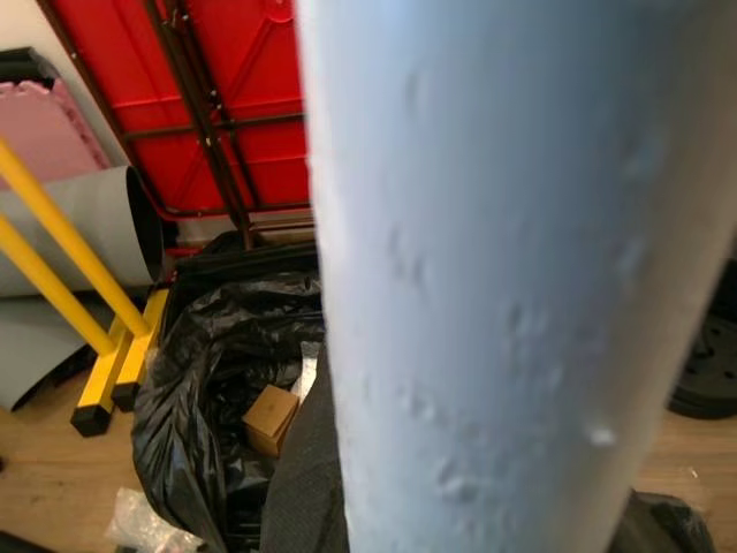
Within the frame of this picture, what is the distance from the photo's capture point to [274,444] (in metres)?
0.72

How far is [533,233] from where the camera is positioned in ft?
0.12

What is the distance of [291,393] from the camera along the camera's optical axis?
2.585ft

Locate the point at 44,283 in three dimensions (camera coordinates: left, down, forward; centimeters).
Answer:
(64.1, 2.6, 91.7)

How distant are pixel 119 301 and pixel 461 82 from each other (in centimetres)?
113.8

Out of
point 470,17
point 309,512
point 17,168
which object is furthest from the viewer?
point 17,168

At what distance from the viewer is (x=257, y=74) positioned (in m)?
0.91

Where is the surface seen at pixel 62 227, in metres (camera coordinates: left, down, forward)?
(0.582, -0.082, 0.884)

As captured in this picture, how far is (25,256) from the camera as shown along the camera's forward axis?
87.6cm

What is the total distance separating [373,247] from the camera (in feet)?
0.14

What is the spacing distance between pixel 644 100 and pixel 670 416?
0.99m

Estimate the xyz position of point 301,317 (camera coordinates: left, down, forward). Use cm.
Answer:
(11.9, 8.2, 82.3)

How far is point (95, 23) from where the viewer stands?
86.7cm

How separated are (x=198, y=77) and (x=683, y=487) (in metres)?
1.10

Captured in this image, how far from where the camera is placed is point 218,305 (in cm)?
84.4

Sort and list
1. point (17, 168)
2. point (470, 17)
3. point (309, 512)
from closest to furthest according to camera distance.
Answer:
point (470, 17)
point (309, 512)
point (17, 168)

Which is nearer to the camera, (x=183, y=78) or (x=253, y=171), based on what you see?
(x=183, y=78)

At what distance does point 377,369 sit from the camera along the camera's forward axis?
1.87 inches

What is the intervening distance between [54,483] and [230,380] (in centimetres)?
45.4

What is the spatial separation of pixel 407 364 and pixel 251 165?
1063 mm

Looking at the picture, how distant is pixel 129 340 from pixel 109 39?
649 mm

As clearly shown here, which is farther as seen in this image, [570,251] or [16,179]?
[16,179]
